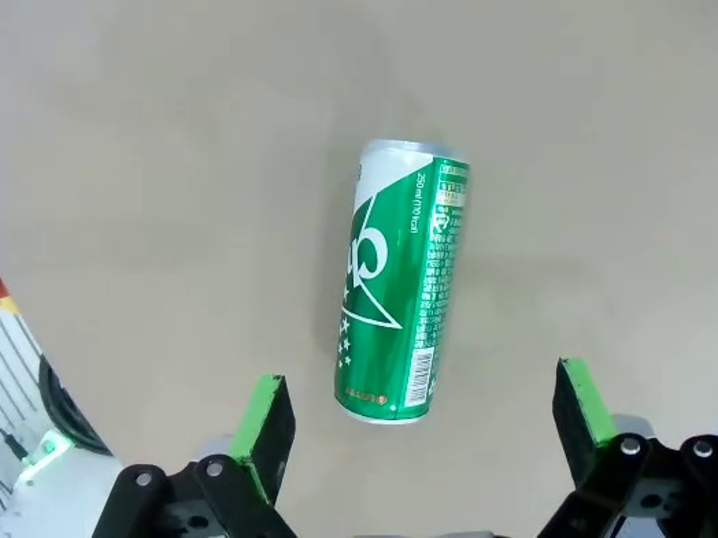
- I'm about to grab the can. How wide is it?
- 0.050 m.
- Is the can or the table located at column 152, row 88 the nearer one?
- The can.
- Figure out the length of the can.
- 0.137 m.
